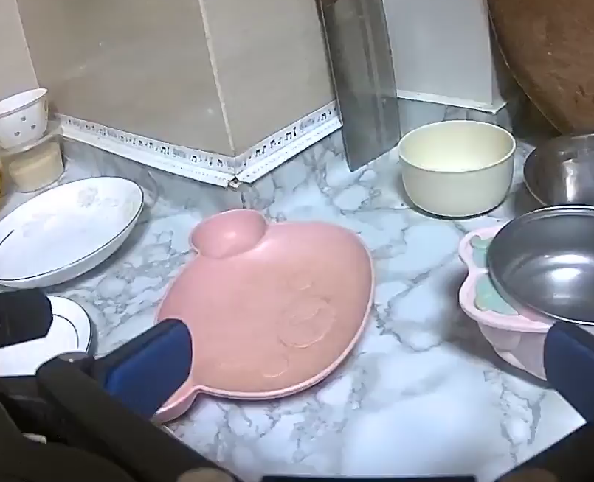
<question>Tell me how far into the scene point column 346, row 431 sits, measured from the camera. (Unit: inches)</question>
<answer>about 12.9 inches</answer>
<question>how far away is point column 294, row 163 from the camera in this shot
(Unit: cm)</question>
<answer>about 55.7 centimeters</answer>
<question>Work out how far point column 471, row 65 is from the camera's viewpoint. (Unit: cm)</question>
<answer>about 56.0 centimeters</answer>
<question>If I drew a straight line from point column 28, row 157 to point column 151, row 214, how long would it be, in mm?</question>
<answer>about 259 millimeters</answer>
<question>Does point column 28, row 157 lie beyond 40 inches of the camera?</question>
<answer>no</answer>
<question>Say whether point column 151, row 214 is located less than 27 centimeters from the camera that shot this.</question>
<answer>no</answer>
